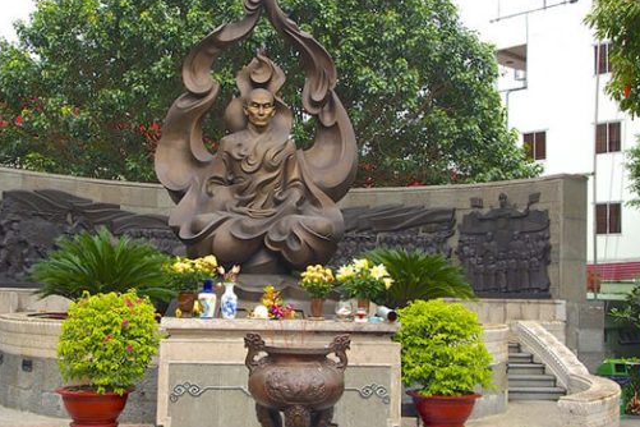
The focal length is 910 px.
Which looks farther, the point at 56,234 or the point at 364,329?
the point at 56,234

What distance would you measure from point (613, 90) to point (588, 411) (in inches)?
203

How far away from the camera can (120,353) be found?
8.46 metres

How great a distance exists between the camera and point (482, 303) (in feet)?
53.4

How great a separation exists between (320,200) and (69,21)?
11627mm

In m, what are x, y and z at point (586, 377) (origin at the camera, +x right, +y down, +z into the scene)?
(3.59, 2.21, 12.33)

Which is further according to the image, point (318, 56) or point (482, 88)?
point (482, 88)

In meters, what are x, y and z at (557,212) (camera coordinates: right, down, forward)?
(4.16, -0.01, 16.01)

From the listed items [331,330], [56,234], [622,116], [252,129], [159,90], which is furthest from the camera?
[622,116]

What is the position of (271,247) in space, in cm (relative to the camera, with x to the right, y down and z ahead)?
(-58, 41, 1093)

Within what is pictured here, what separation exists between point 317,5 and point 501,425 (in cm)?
1198

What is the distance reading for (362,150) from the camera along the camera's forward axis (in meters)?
21.6

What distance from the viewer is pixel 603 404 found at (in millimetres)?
10286

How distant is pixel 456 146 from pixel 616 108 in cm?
861

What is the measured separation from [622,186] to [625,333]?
9326mm

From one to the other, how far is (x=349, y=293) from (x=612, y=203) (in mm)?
19737

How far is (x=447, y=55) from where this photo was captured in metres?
21.0

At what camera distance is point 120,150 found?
21.2m

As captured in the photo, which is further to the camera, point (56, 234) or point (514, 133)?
point (514, 133)

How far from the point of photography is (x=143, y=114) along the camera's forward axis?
20.2 meters

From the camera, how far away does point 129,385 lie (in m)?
8.58

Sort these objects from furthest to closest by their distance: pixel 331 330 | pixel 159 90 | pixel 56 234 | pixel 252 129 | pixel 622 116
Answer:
pixel 622 116, pixel 159 90, pixel 56 234, pixel 252 129, pixel 331 330

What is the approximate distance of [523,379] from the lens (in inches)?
530
